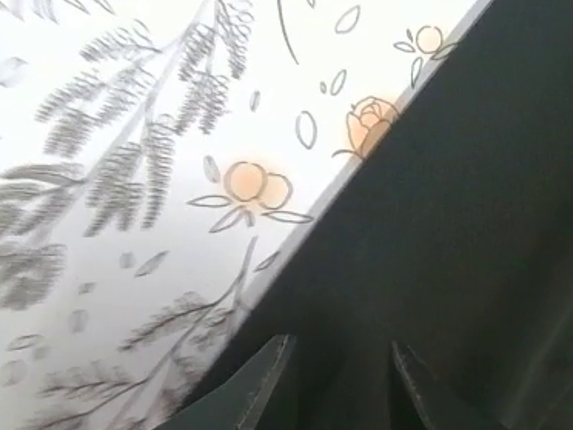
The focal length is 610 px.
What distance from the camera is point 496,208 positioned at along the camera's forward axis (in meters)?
0.169

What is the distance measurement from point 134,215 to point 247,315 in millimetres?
40

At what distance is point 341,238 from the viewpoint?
16.6 cm

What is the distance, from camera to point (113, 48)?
0.157 meters

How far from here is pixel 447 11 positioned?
169 mm

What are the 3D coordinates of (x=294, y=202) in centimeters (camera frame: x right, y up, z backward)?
(0.3, 0.3, -16.7)

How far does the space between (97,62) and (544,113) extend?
0.121 m

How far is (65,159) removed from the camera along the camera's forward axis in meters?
0.157

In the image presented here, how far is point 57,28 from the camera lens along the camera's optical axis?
155mm

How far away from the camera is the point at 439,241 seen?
0.551ft

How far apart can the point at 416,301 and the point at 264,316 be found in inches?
1.70

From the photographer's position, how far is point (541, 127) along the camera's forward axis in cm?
17.0

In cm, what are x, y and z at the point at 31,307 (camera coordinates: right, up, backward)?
(-6.5, -2.4, -15.9)

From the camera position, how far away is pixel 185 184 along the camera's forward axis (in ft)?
0.533

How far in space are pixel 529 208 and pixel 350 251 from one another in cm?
5.4

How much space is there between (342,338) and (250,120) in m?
0.064

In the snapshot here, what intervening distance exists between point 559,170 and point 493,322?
0.159 ft

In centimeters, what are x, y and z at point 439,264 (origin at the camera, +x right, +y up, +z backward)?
(4.4, -1.4, -16.8)
